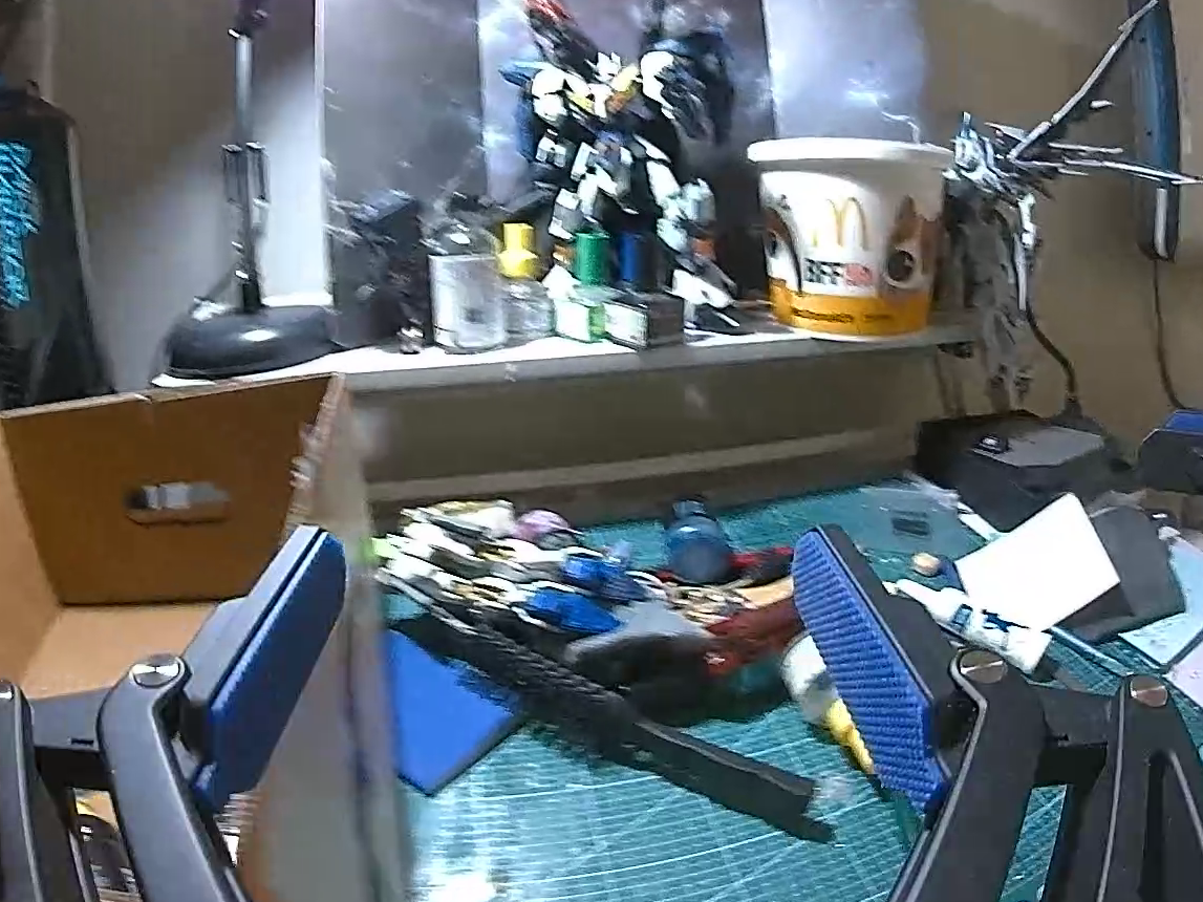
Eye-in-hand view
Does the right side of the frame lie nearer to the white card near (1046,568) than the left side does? yes
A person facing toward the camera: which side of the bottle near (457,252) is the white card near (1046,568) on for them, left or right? left
